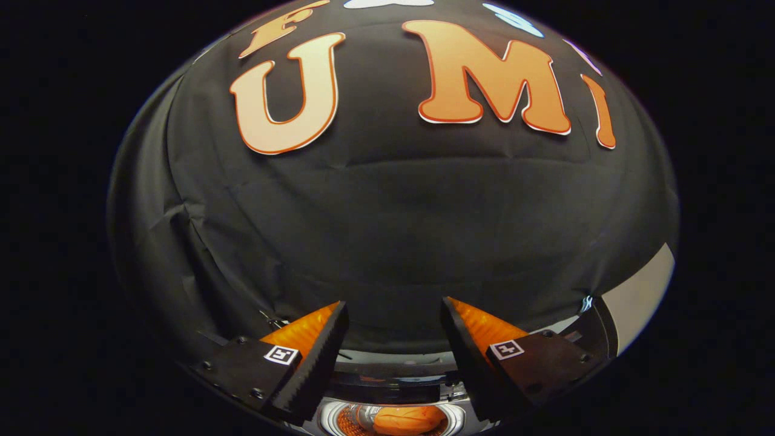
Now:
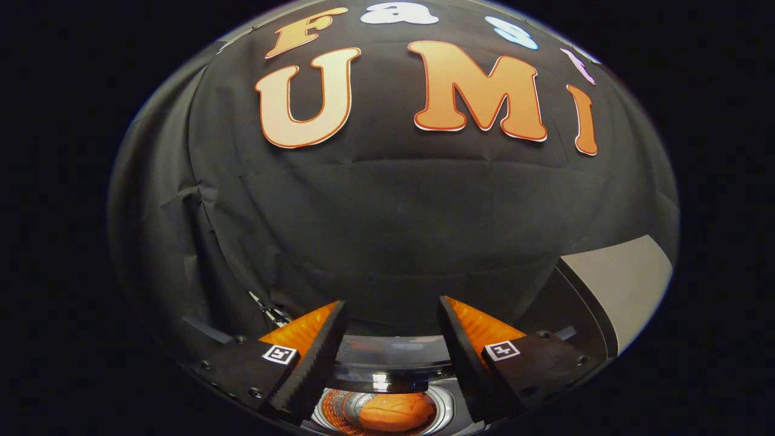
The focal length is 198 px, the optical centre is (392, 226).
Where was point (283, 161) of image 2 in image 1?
[268, 170]
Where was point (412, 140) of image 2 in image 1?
[417, 136]
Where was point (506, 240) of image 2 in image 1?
[525, 244]
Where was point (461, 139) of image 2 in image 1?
[477, 133]
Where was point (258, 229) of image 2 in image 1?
[254, 242]
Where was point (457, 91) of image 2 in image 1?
[469, 75]
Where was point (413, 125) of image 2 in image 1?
[418, 118]
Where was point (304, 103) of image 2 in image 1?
[283, 101]
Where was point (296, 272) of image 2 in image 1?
[299, 283]
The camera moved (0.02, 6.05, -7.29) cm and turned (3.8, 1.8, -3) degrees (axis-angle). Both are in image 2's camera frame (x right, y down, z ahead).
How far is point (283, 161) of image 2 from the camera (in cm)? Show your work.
Match in image 1: (268, 170)
Lens distortion: too large to triangulate
Estimated depth: about 47.2 cm
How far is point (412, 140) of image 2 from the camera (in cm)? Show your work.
Match in image 1: (417, 136)
Lens distortion: too large to triangulate
Estimated depth: about 42.3 cm
